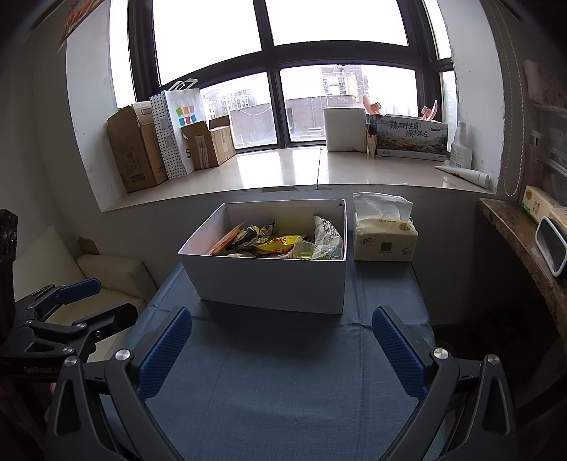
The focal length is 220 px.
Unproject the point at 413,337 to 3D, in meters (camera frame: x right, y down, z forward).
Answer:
(0.057, 0.039, 0.074)

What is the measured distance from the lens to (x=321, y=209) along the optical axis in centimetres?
46.3

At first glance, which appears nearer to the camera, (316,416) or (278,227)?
(316,416)

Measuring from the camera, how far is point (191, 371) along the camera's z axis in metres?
0.291

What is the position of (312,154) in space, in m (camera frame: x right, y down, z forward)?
(0.125, -0.353, 0.787)

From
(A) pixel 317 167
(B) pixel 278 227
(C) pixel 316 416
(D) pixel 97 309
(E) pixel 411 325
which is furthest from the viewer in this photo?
(D) pixel 97 309

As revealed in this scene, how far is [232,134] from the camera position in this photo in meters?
0.962

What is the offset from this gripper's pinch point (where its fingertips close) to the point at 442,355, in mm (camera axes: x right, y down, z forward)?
(63, 6, -70)

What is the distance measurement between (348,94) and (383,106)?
179 millimetres

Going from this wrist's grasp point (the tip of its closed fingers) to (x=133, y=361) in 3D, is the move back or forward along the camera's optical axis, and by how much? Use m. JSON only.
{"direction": "back", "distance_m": 0.068}

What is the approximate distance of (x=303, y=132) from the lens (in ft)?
3.124

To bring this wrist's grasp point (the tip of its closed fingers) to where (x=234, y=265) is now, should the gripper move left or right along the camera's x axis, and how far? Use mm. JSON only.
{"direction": "left", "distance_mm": 72}

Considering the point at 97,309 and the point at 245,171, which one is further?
the point at 97,309

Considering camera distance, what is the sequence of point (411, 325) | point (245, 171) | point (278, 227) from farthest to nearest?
point (245, 171) → point (278, 227) → point (411, 325)

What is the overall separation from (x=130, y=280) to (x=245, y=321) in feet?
2.349

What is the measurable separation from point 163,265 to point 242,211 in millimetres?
510

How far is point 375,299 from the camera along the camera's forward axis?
0.361 m

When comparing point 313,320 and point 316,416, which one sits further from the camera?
point 313,320

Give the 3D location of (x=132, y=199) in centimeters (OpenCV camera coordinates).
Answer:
(-60.6, -18.8, 73.2)

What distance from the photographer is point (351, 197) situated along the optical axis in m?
0.501

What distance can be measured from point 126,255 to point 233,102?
2.978 ft

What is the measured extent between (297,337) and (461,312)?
0.814 m

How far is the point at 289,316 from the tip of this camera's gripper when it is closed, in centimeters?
25.2

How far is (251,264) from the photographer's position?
32.5 centimetres

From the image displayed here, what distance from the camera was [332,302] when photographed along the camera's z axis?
1.103 feet

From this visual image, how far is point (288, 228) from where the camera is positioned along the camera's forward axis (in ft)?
1.662

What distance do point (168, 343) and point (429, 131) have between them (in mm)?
900
